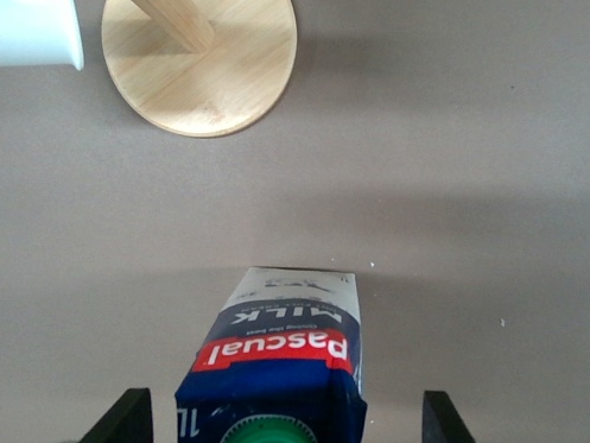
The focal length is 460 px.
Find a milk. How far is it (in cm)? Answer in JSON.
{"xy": [277, 359], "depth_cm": 15.5}
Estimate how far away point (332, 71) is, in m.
0.305
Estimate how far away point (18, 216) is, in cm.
32.5
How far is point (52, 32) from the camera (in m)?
0.175
